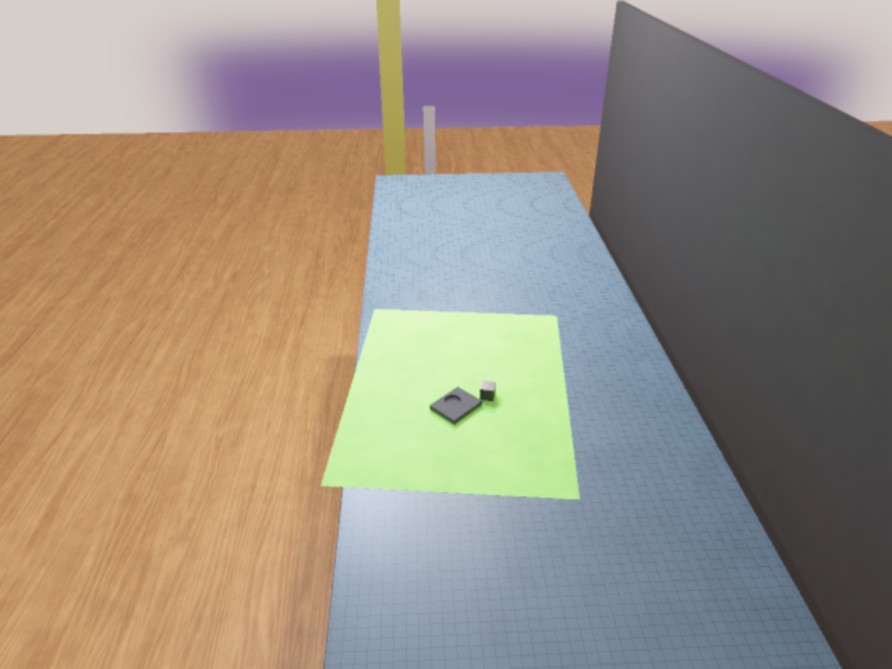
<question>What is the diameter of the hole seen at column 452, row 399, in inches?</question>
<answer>1.1 inches</answer>
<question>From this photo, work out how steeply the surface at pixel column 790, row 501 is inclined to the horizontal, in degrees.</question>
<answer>90 degrees</answer>
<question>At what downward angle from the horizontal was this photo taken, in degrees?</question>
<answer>34 degrees</answer>
